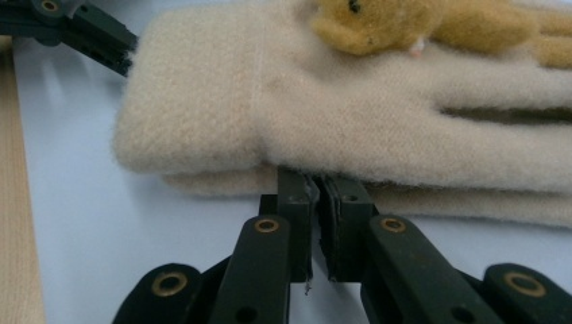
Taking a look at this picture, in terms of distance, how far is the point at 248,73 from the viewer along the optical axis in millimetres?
84

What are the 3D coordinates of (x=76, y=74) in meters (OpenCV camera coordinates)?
(-0.116, -0.048, 0.161)

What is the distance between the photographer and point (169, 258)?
0.311 ft

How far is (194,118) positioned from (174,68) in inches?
0.74

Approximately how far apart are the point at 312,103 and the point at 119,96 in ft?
0.39

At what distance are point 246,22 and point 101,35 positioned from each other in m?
0.07

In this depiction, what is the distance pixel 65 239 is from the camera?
11.4cm

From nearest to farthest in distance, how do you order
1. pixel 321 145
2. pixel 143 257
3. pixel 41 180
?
pixel 321 145 < pixel 143 257 < pixel 41 180

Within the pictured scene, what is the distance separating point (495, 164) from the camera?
74 millimetres

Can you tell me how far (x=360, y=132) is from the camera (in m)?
0.08

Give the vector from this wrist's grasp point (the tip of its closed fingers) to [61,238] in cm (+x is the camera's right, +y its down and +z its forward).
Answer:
(-9.7, 2.4, 0.2)

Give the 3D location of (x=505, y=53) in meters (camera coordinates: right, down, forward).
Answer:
(0.064, -0.031, 0.085)

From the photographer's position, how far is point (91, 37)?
124 millimetres

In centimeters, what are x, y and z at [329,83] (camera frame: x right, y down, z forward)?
(1.3, -2.3, 8.4)

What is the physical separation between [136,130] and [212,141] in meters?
0.02

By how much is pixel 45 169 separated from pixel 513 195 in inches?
7.17

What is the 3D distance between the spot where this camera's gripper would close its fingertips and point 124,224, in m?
0.08

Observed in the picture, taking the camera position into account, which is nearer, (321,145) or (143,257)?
(321,145)

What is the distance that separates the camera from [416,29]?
8.4cm

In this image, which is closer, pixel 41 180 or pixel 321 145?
pixel 321 145

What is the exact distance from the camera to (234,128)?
8.1cm

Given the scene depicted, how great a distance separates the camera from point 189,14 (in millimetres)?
98

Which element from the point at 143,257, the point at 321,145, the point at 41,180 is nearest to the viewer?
the point at 321,145

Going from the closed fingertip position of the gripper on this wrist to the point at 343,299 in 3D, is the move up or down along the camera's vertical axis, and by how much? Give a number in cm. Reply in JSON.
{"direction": "down", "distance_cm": 3.6}

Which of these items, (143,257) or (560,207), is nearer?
(560,207)

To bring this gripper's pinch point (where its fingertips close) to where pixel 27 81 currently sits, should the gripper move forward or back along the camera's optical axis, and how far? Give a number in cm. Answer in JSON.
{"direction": "forward", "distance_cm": 4.8}
